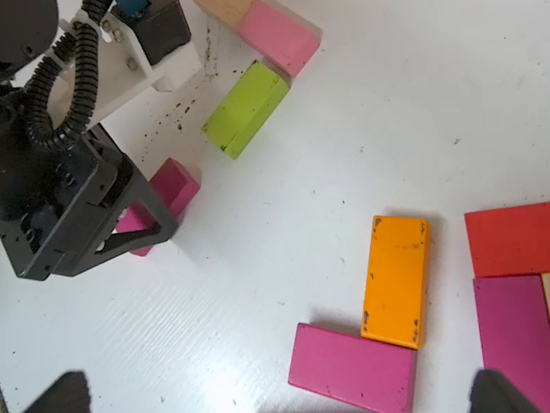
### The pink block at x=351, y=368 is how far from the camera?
about 9.0 in

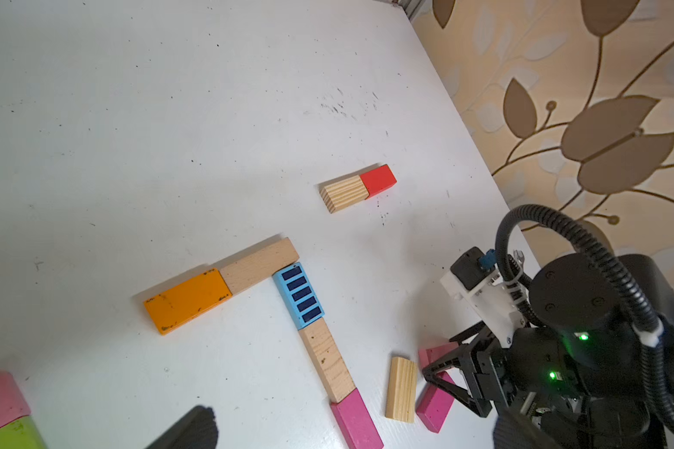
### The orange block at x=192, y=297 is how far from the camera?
about 9.3 in

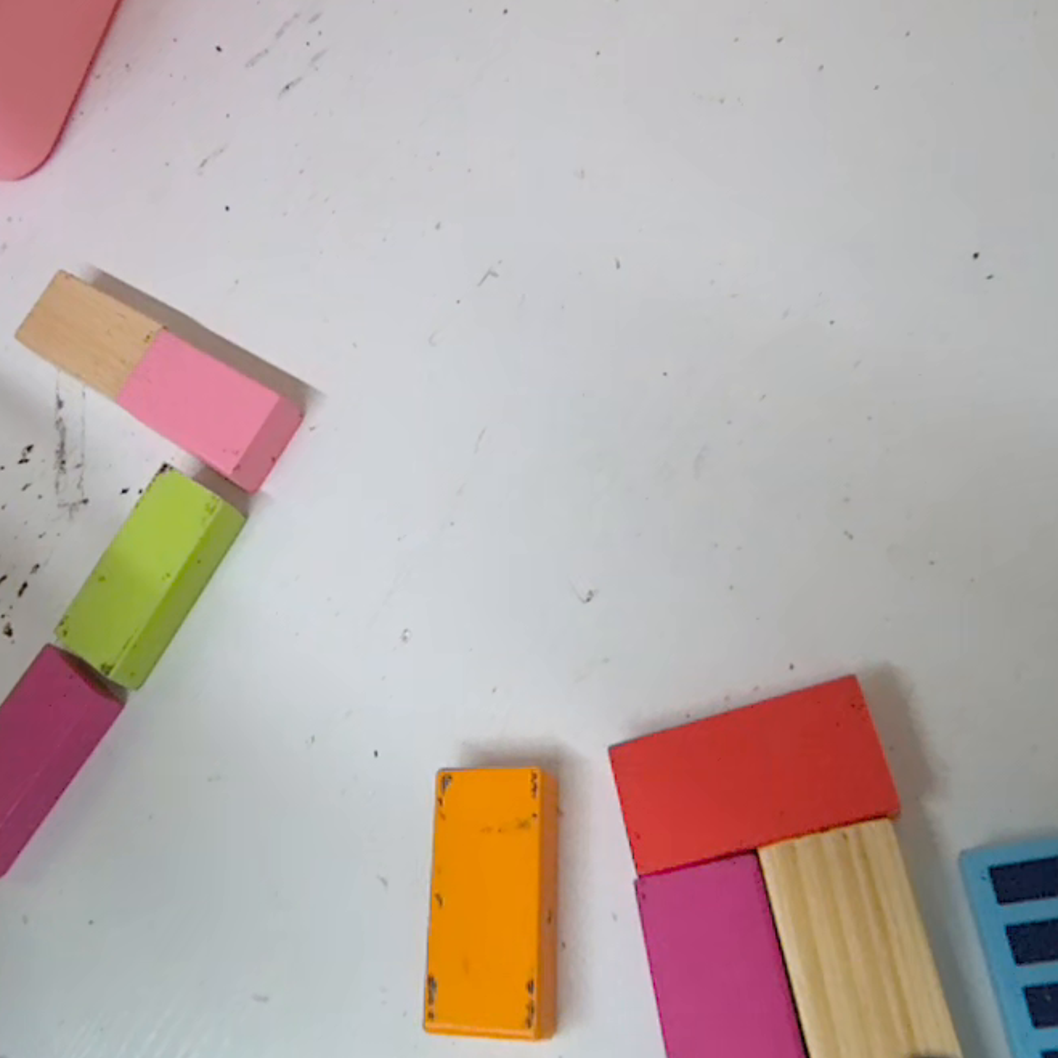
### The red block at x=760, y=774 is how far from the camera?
about 9.8 in

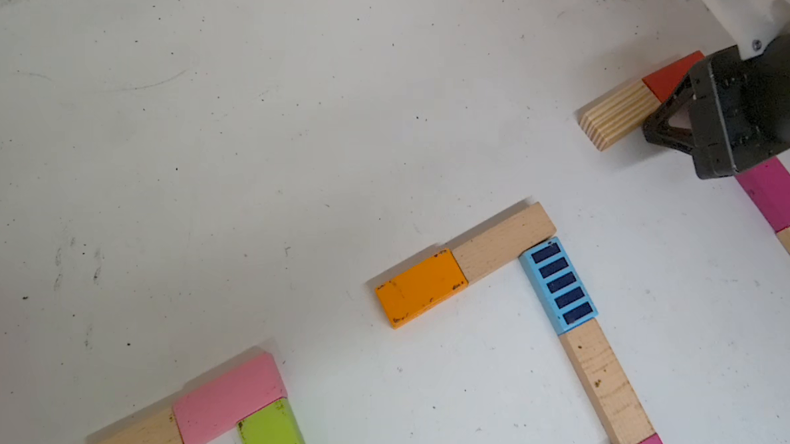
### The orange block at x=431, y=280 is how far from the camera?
about 11.7 in

